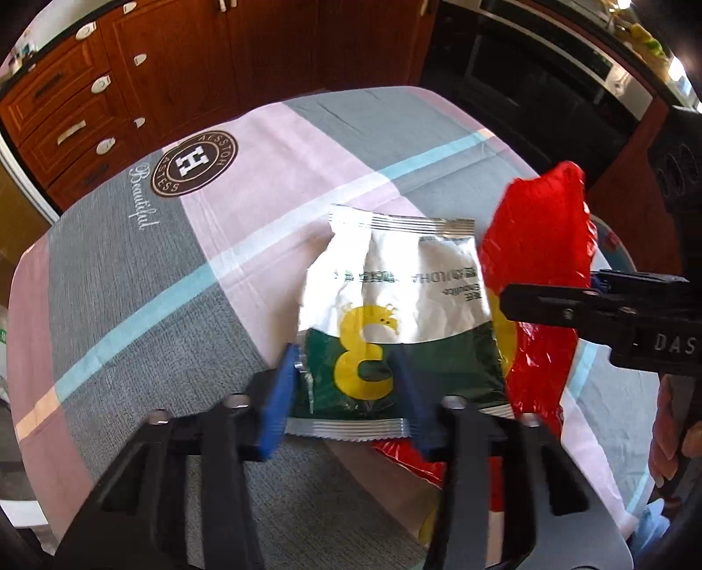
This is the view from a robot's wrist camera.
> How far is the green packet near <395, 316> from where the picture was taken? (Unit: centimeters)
About 13.3 cm
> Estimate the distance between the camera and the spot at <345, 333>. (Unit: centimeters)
About 12.9 cm
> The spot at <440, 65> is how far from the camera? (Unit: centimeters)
About 56.5 cm
